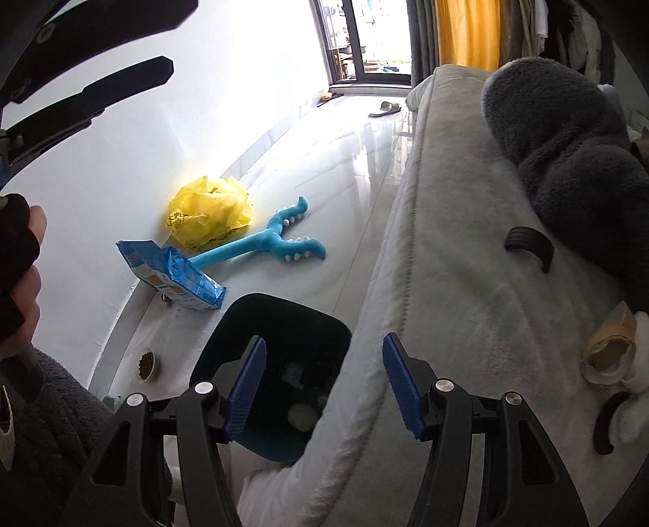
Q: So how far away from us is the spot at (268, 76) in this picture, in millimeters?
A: 1075 mm
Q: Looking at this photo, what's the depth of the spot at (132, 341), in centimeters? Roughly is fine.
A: 73 cm
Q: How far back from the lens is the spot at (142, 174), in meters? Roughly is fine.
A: 0.67 m
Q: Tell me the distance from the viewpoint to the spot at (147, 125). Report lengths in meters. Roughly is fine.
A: 0.61 m
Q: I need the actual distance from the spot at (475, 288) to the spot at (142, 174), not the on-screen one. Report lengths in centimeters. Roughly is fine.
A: 99 cm
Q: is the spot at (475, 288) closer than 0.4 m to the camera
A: yep
